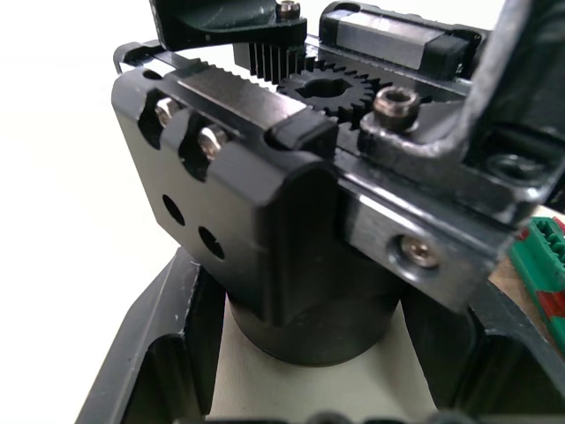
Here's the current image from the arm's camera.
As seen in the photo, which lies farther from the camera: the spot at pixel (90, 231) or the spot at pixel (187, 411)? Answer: the spot at pixel (90, 231)
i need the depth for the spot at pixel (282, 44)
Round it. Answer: approx. 3 inches
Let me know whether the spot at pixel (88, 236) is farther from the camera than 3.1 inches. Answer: yes
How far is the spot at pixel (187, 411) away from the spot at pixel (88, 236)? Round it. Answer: approx. 3 inches
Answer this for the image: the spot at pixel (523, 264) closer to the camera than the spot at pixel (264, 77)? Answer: no
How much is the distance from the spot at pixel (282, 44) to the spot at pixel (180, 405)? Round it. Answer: approx. 3 inches
